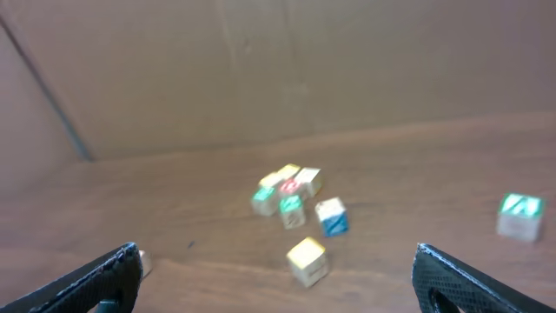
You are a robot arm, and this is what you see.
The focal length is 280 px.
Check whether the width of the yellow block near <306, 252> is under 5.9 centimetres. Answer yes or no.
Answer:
Yes.
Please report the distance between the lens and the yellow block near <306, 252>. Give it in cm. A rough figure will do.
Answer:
30 centimetres.
